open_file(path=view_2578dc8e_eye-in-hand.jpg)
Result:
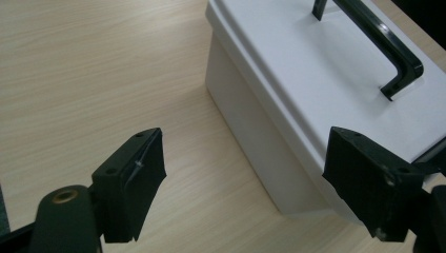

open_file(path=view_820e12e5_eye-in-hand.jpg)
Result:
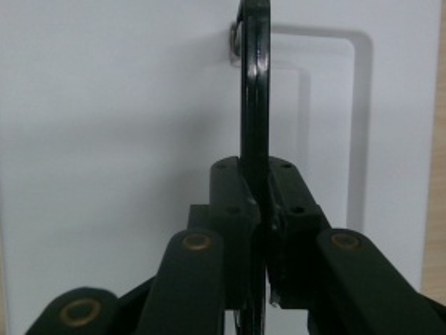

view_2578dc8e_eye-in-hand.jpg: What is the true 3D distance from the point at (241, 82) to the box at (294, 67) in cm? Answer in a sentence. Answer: A string stretched from the point at (241, 82) to the box at (294, 67) would measure 6.2 centimeters.
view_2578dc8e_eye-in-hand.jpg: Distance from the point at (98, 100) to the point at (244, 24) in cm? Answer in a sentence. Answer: The direct distance between the point at (244, 24) and the point at (98, 100) works out to 20.3 centimeters.
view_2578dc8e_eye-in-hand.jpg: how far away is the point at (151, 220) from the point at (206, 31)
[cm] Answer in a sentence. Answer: The distance from the point at (206, 31) to the point at (151, 220) is 29.0 centimeters.
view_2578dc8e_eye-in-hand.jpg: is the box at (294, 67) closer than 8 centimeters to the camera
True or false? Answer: false
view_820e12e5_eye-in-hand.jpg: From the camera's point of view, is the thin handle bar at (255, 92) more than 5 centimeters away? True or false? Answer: true
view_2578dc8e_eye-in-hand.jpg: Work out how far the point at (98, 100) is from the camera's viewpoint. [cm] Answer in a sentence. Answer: Along the camera's viewing axis, the point at (98, 100) is 28.4 centimeters out.
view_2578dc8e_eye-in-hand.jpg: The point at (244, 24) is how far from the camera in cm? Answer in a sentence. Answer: In camera coordinates, the point at (244, 24) has a depth of 19.5 centimeters.
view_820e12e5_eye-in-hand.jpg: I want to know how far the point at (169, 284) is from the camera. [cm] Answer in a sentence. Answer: From the lens, the point at (169, 284) is about 6.1 centimeters away.
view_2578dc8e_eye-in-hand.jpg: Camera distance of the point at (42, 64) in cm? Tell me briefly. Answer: The camera depth at the point at (42, 64) is 28.9 centimeters.
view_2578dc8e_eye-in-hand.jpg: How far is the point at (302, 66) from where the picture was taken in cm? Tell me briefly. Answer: The camera depth at the point at (302, 66) is 18.8 centimeters.
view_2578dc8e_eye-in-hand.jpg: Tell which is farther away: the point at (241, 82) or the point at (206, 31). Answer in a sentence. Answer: Given the point at (241, 82) and the point at (206, 31), the farther one from the lens is the point at (206, 31).
